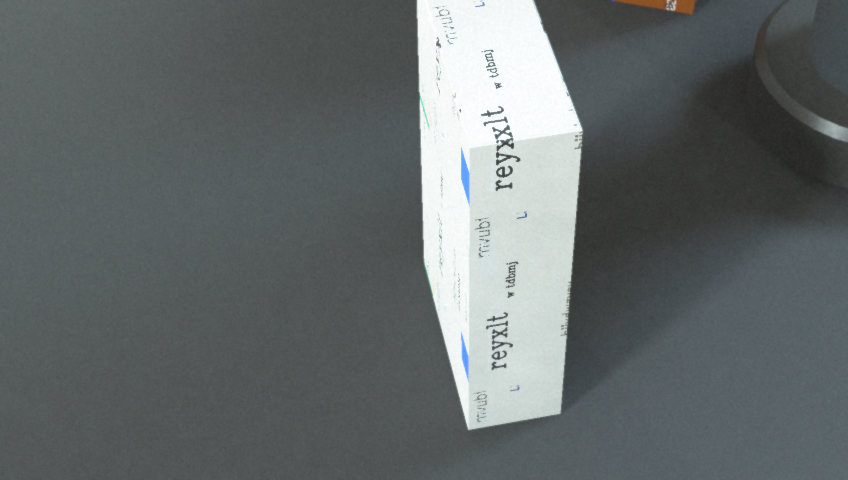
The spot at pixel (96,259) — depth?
703 millimeters
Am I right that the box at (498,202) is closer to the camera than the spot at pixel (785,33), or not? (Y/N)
Y
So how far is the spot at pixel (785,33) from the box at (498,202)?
253 millimeters
